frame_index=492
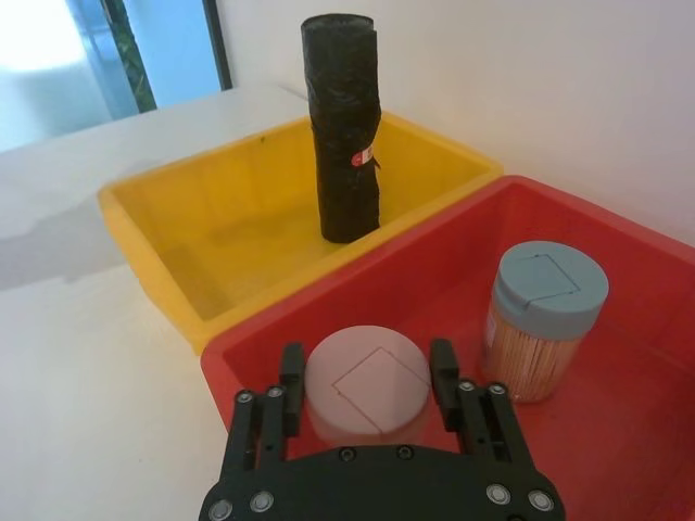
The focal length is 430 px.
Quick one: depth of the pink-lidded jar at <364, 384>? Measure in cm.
16.2 cm

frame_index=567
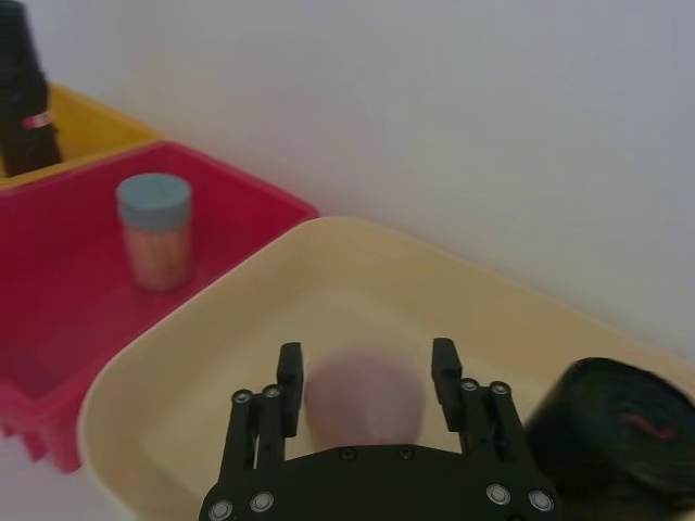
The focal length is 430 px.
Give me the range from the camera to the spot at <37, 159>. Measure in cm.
38.1 cm

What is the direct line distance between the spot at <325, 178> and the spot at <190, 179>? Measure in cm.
12.6 cm

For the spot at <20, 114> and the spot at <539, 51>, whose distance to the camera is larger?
The spot at <20, 114>

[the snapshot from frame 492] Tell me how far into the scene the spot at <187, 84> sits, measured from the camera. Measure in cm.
102.8 cm

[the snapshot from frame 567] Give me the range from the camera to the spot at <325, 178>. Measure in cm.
41.2 cm

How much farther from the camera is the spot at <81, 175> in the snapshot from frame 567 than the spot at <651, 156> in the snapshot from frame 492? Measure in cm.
5.4 cm

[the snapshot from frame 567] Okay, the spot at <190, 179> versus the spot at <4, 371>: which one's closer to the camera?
The spot at <4, 371>

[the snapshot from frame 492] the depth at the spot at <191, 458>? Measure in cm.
22.9 cm

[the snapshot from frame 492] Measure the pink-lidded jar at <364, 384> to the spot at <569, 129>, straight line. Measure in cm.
26.6 cm

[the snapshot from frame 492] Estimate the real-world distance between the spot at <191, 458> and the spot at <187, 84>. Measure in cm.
100.6 cm

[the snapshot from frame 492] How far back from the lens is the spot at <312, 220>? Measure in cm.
38.2 cm

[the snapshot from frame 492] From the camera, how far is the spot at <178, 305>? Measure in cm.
22.1 cm

